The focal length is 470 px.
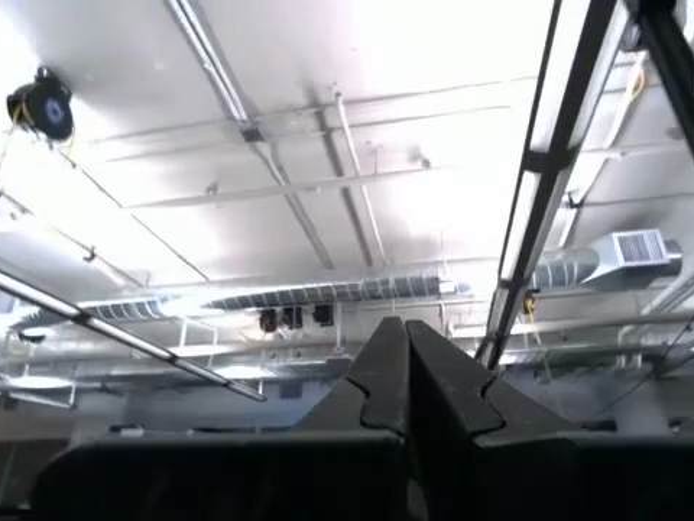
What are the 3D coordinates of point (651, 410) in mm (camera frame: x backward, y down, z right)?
(-4078, 1349, 2745)

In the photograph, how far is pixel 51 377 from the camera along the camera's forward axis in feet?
15.15

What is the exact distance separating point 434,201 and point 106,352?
351.7 centimetres

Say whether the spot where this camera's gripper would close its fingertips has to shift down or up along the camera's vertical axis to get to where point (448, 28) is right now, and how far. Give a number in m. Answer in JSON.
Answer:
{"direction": "up", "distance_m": 0.877}

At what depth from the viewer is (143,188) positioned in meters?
2.76

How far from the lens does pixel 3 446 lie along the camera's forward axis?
15.084 ft

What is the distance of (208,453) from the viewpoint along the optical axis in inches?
1.38

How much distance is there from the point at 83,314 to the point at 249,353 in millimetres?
1358

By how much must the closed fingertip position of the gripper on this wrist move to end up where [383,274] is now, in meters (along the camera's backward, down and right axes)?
(-3.110, 0.075, 0.243)

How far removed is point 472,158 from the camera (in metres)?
2.29

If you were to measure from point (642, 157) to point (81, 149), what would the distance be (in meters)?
2.79

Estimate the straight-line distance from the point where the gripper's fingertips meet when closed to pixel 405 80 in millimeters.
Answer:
1994

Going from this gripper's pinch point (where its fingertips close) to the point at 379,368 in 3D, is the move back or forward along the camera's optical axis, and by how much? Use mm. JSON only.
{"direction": "back", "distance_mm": 31}

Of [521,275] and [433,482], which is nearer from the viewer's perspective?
[433,482]

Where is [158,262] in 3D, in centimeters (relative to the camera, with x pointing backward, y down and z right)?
(-345.0, 1.6, -137.0)

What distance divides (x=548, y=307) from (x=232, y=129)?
251.5cm

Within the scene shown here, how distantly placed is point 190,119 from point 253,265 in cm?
131.6

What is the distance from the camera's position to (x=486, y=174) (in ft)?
7.79

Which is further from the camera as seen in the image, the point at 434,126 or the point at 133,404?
the point at 133,404

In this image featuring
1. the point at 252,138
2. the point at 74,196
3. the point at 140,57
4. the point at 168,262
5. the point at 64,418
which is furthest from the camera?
the point at 64,418

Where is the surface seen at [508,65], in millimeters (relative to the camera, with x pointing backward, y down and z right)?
(-1816, -765, 635)

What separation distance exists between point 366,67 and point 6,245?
2955 mm

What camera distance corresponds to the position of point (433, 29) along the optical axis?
1722 mm

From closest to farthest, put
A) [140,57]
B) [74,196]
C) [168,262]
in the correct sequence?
[140,57] → [74,196] → [168,262]

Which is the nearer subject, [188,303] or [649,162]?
[649,162]

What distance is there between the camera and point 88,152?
2546 mm

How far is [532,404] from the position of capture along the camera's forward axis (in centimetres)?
6.5
